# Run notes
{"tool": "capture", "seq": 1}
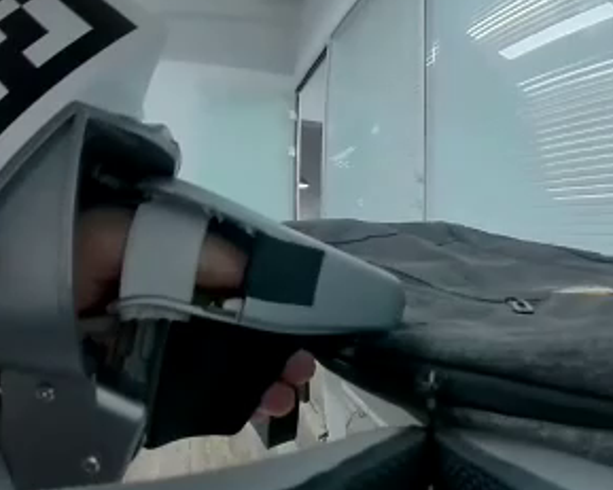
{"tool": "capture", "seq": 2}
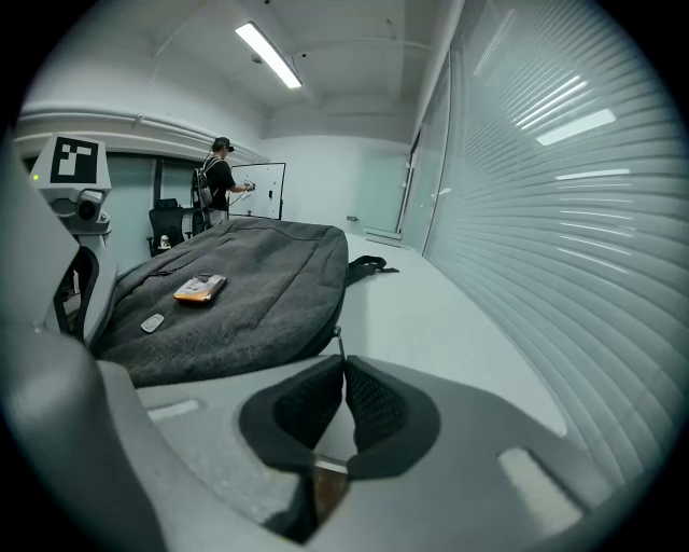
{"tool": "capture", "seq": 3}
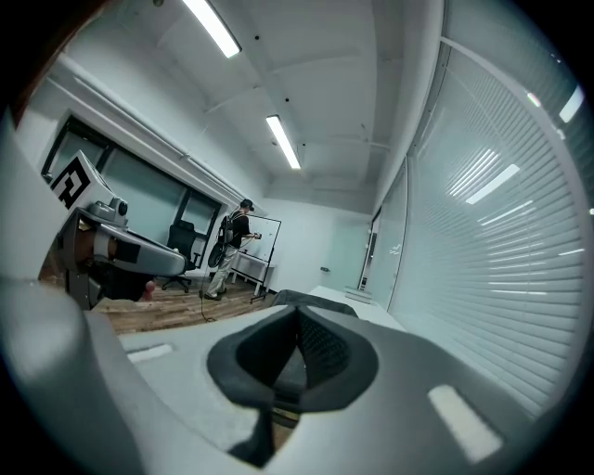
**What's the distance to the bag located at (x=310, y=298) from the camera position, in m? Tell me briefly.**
Depth: 0.530m.

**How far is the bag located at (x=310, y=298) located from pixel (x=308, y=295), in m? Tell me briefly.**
Around 0.017m.

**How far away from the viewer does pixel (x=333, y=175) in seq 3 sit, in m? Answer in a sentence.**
It's 3.642m away.

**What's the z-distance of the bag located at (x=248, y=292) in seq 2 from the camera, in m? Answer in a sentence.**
It's 0.168m away.

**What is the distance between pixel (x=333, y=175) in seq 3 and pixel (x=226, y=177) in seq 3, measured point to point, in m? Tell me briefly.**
Around 2.750m.

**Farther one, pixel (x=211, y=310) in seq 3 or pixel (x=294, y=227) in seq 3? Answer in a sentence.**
Pixel (x=294, y=227) in seq 3 is deeper.

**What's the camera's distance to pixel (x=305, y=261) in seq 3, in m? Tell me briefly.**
Somewhere near 3.319m.

